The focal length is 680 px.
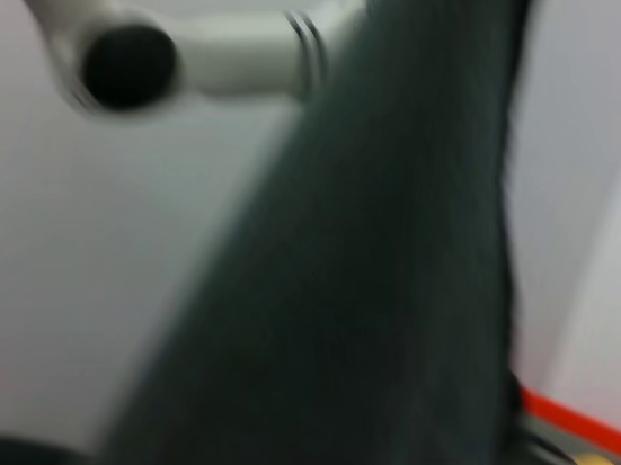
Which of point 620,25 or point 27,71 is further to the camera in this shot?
point 620,25

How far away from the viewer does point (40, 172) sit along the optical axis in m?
0.68

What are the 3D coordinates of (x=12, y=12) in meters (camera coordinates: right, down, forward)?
(-0.284, -0.211, 0.666)

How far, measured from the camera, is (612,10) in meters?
0.80

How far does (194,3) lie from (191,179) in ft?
0.58

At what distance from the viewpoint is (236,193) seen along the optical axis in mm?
715

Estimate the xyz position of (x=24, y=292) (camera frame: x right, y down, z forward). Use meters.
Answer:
(-0.279, 0.058, 0.680)

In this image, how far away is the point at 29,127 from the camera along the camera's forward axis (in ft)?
2.21

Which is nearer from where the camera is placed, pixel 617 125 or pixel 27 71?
pixel 27 71

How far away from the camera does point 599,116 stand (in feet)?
2.64

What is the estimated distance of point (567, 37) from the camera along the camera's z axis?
788mm

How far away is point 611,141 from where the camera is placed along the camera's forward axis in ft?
2.66

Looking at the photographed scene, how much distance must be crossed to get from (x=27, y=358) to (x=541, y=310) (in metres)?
0.56

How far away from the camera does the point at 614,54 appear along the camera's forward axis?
31.65 inches

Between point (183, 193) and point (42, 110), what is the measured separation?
154mm

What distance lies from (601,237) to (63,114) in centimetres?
60.1

